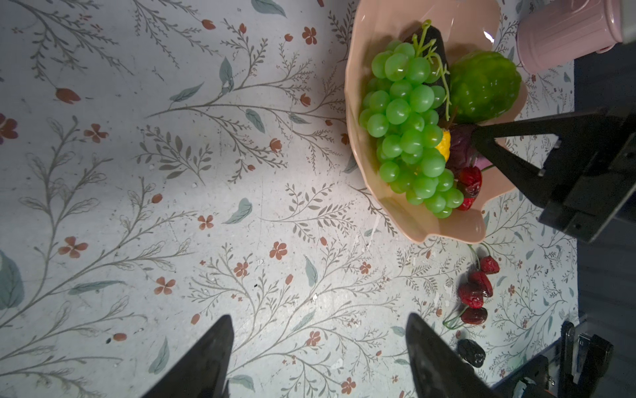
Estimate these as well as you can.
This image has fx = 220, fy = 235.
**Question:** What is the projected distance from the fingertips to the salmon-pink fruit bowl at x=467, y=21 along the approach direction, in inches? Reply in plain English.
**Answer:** Depth-wise, along the approach, the salmon-pink fruit bowl at x=467, y=21 lies in front of the fingers by 9.3 in.

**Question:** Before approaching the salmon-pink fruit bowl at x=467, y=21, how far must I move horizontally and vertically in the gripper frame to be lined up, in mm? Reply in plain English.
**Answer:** The sideways and vertical offset from the gripper's axis to the salmon-pink fruit bowl at x=467, y=21 is 168 mm right and 141 mm up.

